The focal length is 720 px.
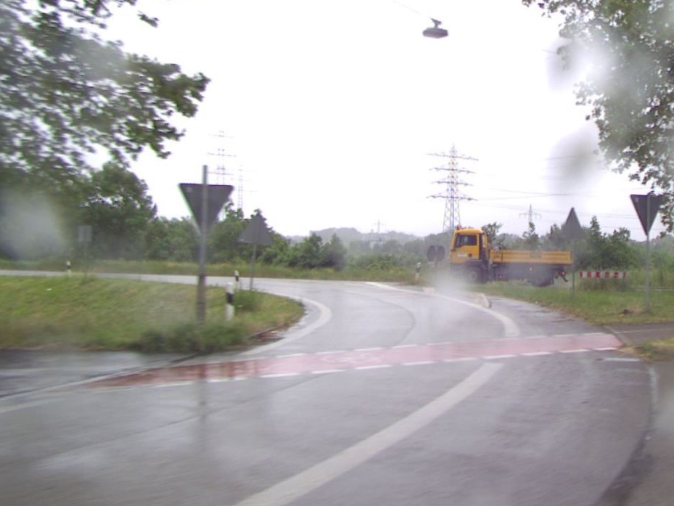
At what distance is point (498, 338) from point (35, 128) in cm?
1012

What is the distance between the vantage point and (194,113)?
16601 mm

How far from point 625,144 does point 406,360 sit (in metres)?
12.0

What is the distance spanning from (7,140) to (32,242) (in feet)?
182

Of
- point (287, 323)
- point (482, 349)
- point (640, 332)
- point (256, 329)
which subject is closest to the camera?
point (482, 349)

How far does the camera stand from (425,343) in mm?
12861

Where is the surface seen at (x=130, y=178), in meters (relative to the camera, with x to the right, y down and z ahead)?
(-15.55, -5.49, 59.02)

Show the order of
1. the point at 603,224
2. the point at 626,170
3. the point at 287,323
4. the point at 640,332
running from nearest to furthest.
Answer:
the point at 640,332 < the point at 287,323 < the point at 626,170 < the point at 603,224

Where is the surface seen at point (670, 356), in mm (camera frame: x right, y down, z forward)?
(4938, 1492, 10065)

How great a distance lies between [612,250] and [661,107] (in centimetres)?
3203

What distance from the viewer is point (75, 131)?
17.2m

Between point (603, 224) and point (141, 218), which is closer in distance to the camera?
point (603, 224)

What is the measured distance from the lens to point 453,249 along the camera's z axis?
128 ft

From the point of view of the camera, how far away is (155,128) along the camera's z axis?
14.9 m

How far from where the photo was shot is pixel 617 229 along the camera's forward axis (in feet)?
157

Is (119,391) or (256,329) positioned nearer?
(119,391)

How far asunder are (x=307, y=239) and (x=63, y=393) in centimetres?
4145

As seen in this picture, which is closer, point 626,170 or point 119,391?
point 119,391

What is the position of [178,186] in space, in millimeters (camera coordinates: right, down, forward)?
(-3107, -1293, 15235)

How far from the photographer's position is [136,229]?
5954 cm

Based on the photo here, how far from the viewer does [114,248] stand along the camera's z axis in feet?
199

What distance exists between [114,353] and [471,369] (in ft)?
21.8

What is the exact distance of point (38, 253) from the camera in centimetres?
6761
